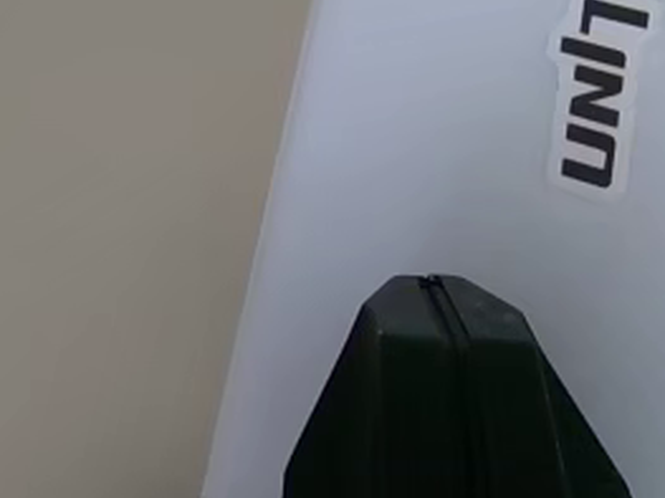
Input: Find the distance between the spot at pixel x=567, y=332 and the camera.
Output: 13.0cm
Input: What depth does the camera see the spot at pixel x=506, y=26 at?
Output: 14.4cm
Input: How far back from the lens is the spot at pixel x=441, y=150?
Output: 13.9cm
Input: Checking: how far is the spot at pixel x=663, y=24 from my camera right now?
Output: 14.1cm
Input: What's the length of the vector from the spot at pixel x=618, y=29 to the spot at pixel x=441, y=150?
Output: 3.1cm
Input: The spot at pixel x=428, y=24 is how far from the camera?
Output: 14.5cm
